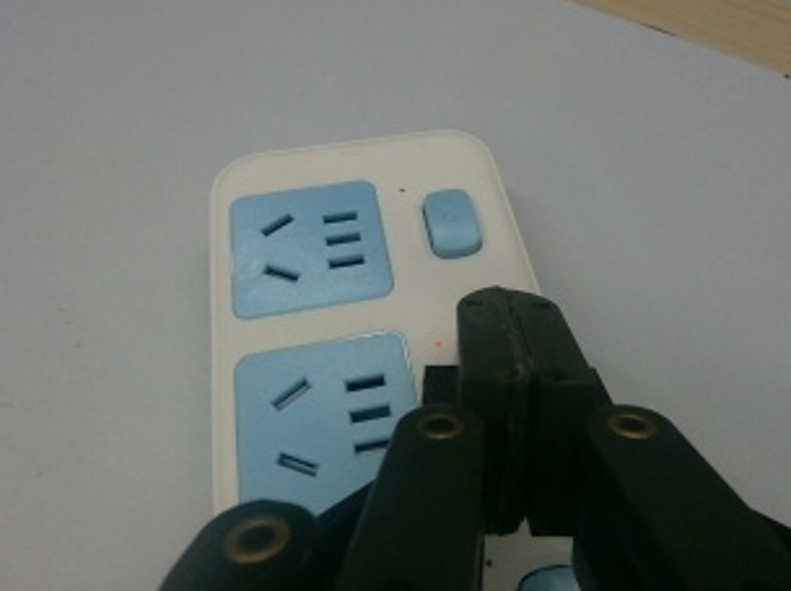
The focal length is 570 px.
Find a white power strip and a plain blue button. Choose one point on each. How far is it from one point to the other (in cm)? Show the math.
White power strip: pixel (351, 333), depth ~ 11.7 cm
Plain blue button: pixel (449, 221), depth ~ 13.1 cm
Offset in the image plane ~ 3.2 cm
Depth offset = 13.1 - 11.7 = 1.4 cm
Straight-line distance = sqrt(offset in the image plane**2 + depth offset**2) = sqrt(3.2**2 + 1.4**2) = 3.5 cm
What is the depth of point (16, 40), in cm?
20.7
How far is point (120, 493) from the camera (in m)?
0.126
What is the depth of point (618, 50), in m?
0.217
